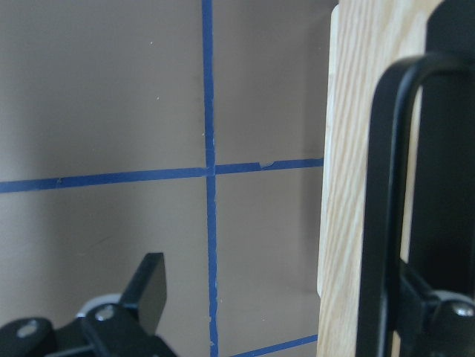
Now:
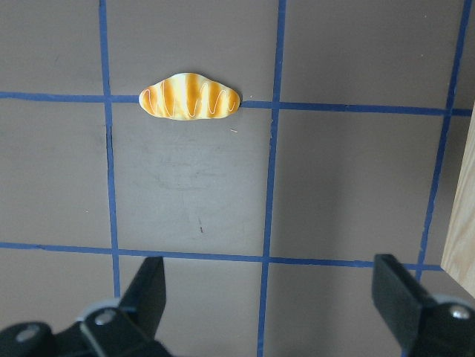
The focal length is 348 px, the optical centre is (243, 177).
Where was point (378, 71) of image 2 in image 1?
[96, 124]
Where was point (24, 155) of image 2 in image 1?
out of view
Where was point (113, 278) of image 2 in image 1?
out of view
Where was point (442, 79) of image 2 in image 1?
[194, 129]
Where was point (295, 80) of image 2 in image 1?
out of view
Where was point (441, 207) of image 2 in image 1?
[226, 288]
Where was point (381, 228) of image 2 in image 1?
hidden
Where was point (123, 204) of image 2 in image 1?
out of view
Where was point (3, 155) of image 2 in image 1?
out of view
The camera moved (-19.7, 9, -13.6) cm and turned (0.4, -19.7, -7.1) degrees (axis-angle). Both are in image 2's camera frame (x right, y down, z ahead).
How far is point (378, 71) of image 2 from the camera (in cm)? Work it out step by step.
Match in image 1: (96, 124)
Lens distortion: small
With the camera's turn undone = (96, 124) rotated by (-0.4, 19.7, 7.1) degrees = (230, 121)
Shift in x = 230 - 378 = -148 px
Pixels from centre = 230 - 243 = -13 px
Depth = (focal length * move right - pixels from centre * move ahead) / shift = (348 * (-19.7) - (-13) * (-13.6)) / (-148) = (-6855.6 - 176.8) / (-148) = -7032.4 / (-148) = 47.5 cm
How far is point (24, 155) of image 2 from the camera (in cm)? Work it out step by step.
Match in image 1: out of view, so can't triangulate
Estimated depth: about 52.2 cm
